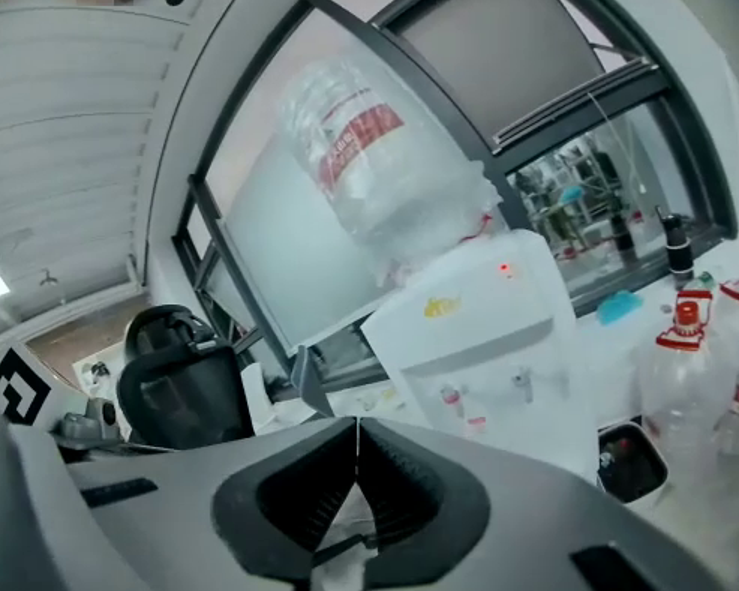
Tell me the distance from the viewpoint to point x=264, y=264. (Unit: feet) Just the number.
5.1

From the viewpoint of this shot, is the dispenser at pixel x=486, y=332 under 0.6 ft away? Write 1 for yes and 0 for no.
0

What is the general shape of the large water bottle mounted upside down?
Roughly cylindrical.

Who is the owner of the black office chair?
The photo cannot show that.

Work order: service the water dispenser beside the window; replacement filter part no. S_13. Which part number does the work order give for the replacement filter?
The work order gives the part number S_13.

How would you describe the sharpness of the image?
The image is somewhat soft, with fine details appearing slightly blurred.

